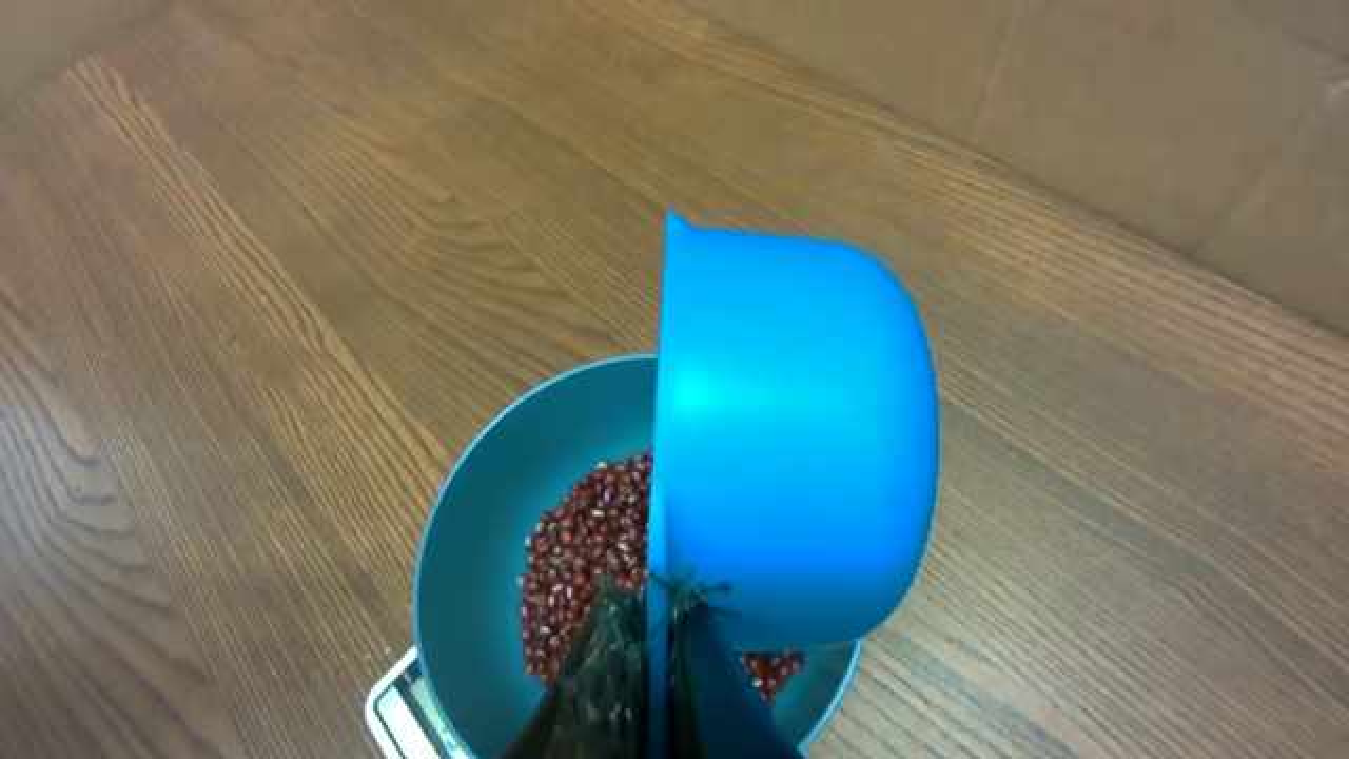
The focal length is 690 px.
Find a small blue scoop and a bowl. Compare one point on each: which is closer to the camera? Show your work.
Small blue scoop: pixel (793, 492), depth: about 10.0 cm
Bowl: pixel (578, 422), depth: about 31.0 cm
Compare the depths: 10.0 < 31.0
Closer: small blue scoop
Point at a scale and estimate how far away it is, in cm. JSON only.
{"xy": [405, 724], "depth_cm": 31.5}
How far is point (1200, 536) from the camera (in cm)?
31.6
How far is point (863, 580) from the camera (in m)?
0.11
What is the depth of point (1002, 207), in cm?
42.2
